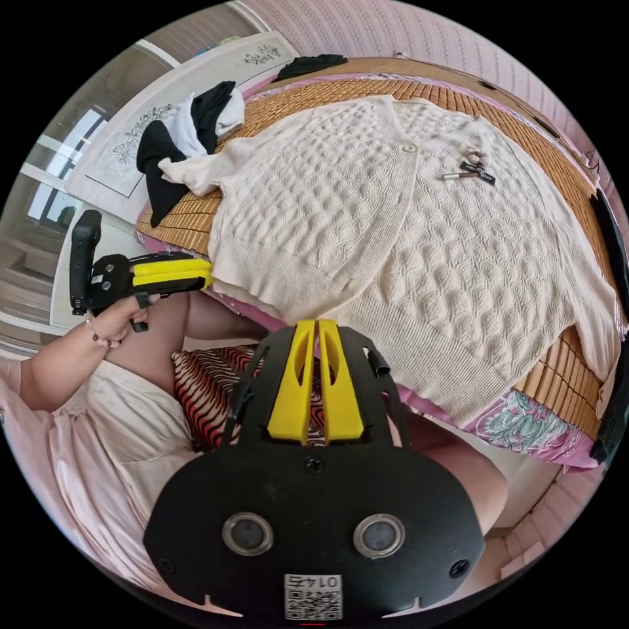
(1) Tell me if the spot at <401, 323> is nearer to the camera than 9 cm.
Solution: no
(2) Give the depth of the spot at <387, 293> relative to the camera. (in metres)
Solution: 0.155 m
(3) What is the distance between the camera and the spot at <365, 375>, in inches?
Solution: 3.1 in
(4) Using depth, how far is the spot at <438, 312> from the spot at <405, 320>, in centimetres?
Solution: 3.0 cm
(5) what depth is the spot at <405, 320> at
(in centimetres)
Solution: 14.9 cm
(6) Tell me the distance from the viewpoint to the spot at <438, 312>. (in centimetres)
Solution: 13.9 cm
